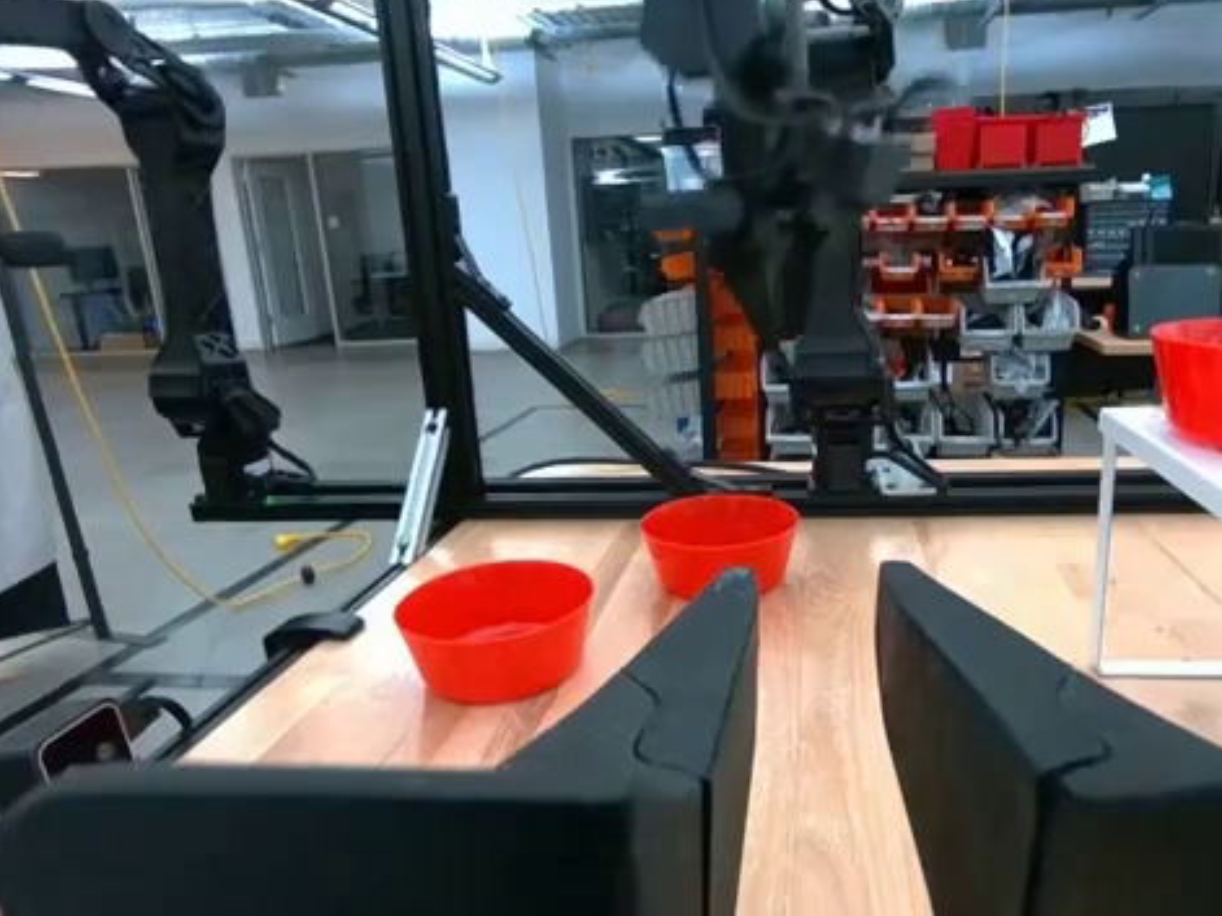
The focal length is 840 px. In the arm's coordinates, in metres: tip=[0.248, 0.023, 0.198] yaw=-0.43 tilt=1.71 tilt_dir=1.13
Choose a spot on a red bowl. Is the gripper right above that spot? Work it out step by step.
Red bowl: pixel (502, 652)
Spot straight below the gripper: below the image
Gap right in the image: about -0.142 m
Gap up in the image: about 0.327 m
Image right, in the arm's axes = (cos(yaw), sin(yaw)) = (cos(-0.43), sin(-0.43)) = (0.909, -0.417)
Image up, in the arm's axes = (-sin(yaw), cos(yaw)) = (0.417, 0.909)
Move = gap right * image right + gap up * image up = -0.142 * (0.909, -0.417) + 0.327 * (0.417, 0.909) = (0.007, 0.356) m
Goal = tip + move = (0.248, 0.023) + (0.007, 0.356) = (0.255, 0.379) m
Length of the move = sqrt(0.007^2 + 0.356^2) = 0.356 m
Lined up (within 0.02 m)? 0.356 >= 0.02, so no
